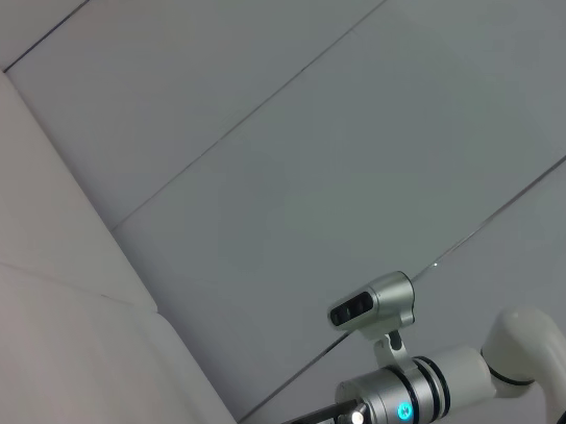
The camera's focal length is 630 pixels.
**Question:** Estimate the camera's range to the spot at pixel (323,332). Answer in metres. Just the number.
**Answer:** 0.931

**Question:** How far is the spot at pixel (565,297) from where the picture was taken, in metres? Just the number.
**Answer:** 0.871

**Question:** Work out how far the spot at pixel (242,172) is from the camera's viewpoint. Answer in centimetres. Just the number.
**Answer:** 103.3

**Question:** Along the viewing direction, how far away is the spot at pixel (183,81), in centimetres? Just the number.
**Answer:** 110.2

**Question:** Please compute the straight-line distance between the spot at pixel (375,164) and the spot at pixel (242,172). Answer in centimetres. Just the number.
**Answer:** 21.5

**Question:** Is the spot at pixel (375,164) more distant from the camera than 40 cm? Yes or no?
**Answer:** Yes.

